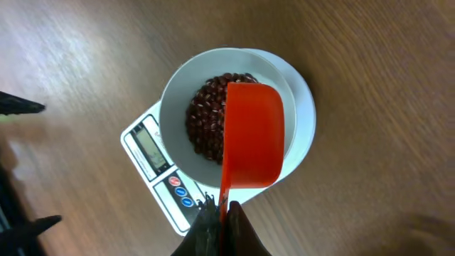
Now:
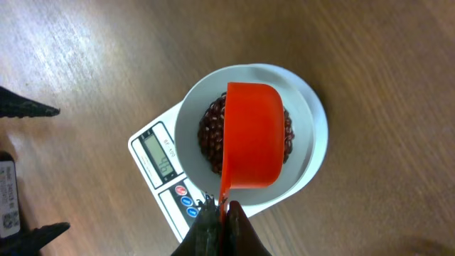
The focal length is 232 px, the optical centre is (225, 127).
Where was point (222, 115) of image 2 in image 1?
[207, 103]
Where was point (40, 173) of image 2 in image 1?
[39, 175]
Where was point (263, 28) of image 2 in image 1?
[245, 14]
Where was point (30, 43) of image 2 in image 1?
[21, 48]
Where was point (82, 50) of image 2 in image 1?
[71, 50]
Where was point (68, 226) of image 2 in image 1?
[60, 218]
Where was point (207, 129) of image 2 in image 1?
[193, 117]
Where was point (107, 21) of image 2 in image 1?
[93, 20]
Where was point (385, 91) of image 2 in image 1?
[372, 67]
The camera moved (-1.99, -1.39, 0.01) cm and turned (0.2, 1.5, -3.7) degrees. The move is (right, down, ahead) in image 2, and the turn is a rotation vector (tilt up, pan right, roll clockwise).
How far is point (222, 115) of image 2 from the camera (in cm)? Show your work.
In image 1: (207, 103)
Lens distortion: small
Corrected for the turn = (207, 103) rotated by (-0.2, -1.5, 3.7) degrees = (202, 102)
Disparity in x = 202 - 222 = -20 px
Pixels from centre = 202 - 225 = -23 px
Depth = (focal length · move right - pixels from centre · move ahead) / disparity = (232 · (-1.99) - (-23) · 0.01) / (-20) = (-461.68 - (-0.23)) / (-20) = -461.45 / (-20) = 23.1 cm
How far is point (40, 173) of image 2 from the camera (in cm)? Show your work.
In image 1: (39, 175)
Lens distortion: small
Corrected for the turn = (39, 175) rotated by (-0.2, -1.5, 3.7) degrees = (26, 164)
Disparity in x = 26 - 40 = -14 px
Pixels from centre = 26 - 225 = -199 px
Depth = (focal length · move right - pixels from centre · move ahead) / disparity = (232 · (-1.99) - (-199) · 0.01) / (-14) = (-461.68 - (-1.99)) / (-14) = -459.69 / (-14) = 32.8 cm
